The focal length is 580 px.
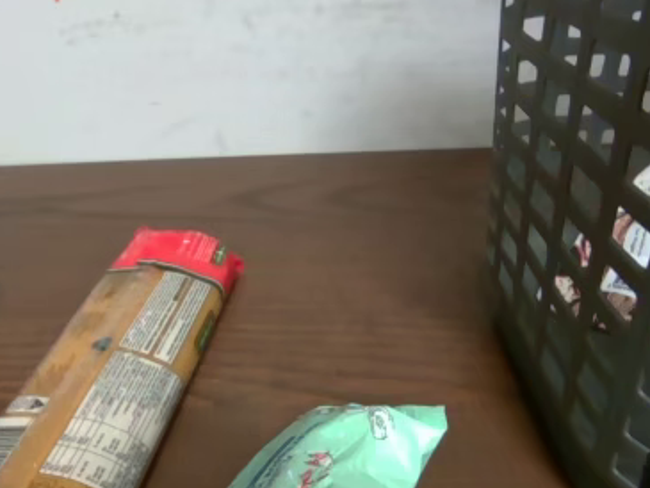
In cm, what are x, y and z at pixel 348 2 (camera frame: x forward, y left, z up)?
(54.7, -1.9, 22.1)

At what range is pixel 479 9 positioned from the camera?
0.561 metres

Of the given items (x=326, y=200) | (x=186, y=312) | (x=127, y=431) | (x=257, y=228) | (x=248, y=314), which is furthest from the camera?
(x=326, y=200)

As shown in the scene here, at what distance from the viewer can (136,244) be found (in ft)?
1.315

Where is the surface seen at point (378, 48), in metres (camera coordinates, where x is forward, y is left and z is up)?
(0.570, -0.049, 0.185)

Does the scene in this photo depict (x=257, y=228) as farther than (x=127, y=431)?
Yes

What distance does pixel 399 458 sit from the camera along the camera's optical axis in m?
0.248

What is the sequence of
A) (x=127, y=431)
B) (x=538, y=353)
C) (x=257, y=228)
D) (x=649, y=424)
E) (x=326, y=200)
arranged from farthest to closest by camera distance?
1. (x=326, y=200)
2. (x=257, y=228)
3. (x=538, y=353)
4. (x=127, y=431)
5. (x=649, y=424)

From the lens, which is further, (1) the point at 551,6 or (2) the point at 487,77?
(2) the point at 487,77

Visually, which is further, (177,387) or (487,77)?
(487,77)

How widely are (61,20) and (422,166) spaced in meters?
0.374

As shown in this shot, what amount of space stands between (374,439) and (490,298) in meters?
0.192

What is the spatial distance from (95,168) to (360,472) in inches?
18.59

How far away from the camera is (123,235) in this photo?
1.560ft

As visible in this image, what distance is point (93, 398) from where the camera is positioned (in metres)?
0.278

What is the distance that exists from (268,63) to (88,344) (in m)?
0.352

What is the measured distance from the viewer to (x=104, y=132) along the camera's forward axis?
58.8 centimetres

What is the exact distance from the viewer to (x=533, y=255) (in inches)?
11.61

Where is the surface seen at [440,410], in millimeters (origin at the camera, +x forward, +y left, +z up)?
(264, -51, -75)

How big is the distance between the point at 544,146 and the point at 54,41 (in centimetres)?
46.9

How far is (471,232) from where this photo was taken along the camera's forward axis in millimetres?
487

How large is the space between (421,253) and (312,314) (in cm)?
11.2

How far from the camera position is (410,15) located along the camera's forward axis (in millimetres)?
558
